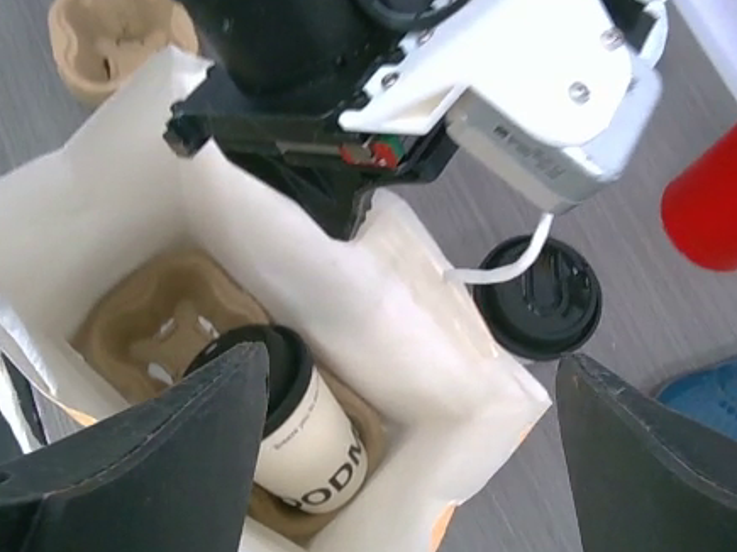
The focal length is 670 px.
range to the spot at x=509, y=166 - 0.170 m
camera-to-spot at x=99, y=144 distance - 0.292 m
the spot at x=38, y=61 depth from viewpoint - 0.586 m
